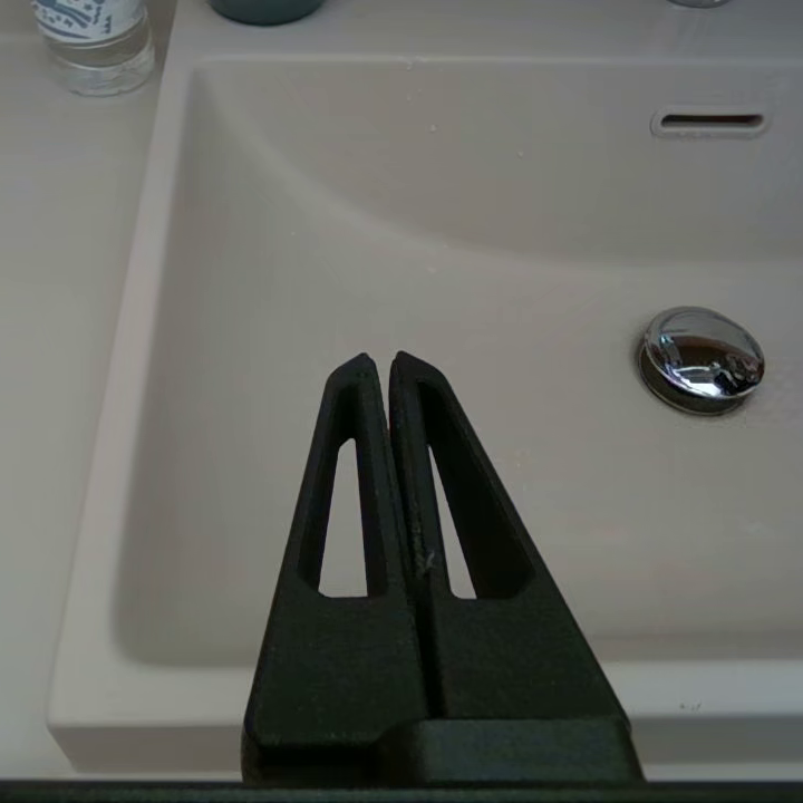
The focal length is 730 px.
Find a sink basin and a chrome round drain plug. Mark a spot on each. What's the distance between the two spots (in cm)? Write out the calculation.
Sink basin: at (458, 199), depth ≈ 45.4 cm
Chrome round drain plug: at (697, 355), depth ≈ 43.4 cm
Offset in the image plane ≈ 17.2 cm
Depth offset = 45.4 - 43.4 = 2.0 cm
Distance = sqrt(offset in the image plane^2 + depth offset^2) = sqrt(17.2^2 + 2.0^2) = 17.3 cm
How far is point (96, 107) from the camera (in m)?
0.470
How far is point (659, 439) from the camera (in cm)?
41.9
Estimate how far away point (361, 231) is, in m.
0.460
